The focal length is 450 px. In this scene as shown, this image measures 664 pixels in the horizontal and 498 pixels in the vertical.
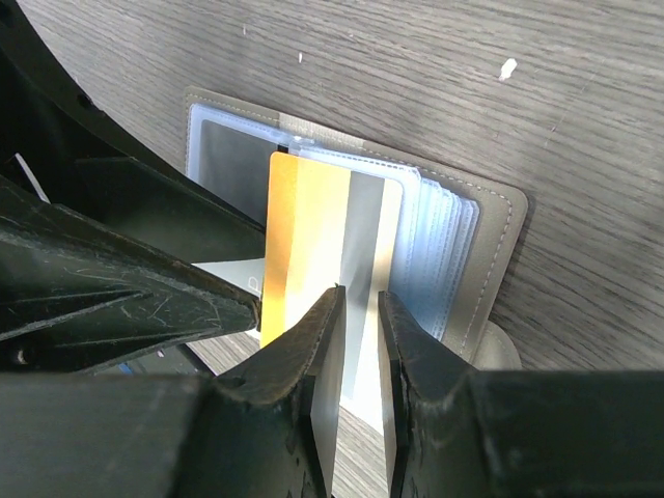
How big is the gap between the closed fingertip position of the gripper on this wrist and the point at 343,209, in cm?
3.1

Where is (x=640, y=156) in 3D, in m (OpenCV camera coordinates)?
(0.075, -0.022, 0.102)

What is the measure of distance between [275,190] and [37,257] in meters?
0.075

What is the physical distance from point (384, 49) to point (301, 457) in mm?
124

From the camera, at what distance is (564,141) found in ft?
0.370

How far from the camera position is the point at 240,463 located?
50mm

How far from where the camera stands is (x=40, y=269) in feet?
0.443

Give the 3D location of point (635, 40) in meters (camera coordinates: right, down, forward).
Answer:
(0.071, -0.049, 0.099)

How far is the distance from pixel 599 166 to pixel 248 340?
0.173 m

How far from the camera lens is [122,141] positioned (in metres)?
0.163

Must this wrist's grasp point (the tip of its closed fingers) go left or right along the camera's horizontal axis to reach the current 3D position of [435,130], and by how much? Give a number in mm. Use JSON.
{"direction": "right", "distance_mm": 23}

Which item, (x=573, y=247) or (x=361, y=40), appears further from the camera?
(x=361, y=40)

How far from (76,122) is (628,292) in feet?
0.566

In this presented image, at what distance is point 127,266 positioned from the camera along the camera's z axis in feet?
0.442

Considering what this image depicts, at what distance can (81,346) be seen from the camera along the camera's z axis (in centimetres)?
15.6

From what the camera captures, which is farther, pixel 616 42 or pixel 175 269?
pixel 175 269

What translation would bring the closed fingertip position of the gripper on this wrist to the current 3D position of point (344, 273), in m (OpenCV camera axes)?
(-0.004, -0.009, 0.010)

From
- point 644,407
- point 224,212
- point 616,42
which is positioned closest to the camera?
point 644,407

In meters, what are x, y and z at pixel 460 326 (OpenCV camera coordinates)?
(0.042, 0.025, 0.143)

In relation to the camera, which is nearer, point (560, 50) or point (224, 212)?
point (560, 50)

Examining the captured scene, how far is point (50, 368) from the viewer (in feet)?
0.497

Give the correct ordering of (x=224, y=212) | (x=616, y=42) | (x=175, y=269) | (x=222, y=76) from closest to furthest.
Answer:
(x=616, y=42) < (x=175, y=269) < (x=224, y=212) < (x=222, y=76)

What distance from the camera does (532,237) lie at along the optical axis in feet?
0.403

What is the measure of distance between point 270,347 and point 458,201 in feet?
0.235

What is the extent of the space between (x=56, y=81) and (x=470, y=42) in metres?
0.133

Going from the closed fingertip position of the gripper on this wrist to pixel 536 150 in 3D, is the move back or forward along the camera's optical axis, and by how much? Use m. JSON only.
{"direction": "back", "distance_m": 0.031}

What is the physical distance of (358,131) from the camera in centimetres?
15.7
